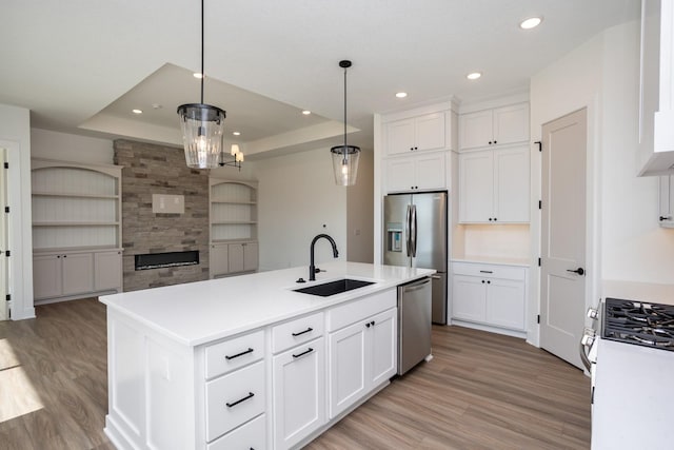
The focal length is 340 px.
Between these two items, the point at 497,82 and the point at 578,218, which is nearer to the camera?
the point at 578,218

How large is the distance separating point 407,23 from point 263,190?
235 inches

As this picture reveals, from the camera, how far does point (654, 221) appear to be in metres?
2.52

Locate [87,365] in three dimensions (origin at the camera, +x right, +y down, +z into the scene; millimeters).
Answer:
(-2313, 1301, 3119)

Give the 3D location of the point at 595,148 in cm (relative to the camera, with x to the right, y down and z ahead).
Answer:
(217, -65, 282)

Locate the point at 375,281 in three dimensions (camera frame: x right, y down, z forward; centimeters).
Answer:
(31, 45, 267)

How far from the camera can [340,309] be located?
84.4 inches

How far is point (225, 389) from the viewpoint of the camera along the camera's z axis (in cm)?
150

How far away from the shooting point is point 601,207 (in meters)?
2.75

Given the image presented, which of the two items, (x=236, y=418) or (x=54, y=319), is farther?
(x=54, y=319)

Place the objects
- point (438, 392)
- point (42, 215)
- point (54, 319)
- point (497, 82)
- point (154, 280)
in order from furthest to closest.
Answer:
point (154, 280)
point (42, 215)
point (54, 319)
point (497, 82)
point (438, 392)

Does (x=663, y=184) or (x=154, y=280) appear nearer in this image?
(x=663, y=184)

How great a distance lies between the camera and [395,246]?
14.9 ft

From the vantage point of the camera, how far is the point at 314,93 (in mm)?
3945

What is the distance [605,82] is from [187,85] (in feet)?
14.3

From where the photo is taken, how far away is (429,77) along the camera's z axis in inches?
140

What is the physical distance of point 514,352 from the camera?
341 centimetres

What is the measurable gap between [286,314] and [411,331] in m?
1.52

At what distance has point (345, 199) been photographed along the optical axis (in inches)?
255

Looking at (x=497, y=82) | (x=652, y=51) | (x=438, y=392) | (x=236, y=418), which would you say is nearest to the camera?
(x=652, y=51)

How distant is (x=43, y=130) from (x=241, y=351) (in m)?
6.20

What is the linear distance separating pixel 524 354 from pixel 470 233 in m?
1.75

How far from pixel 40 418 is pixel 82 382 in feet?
1.71
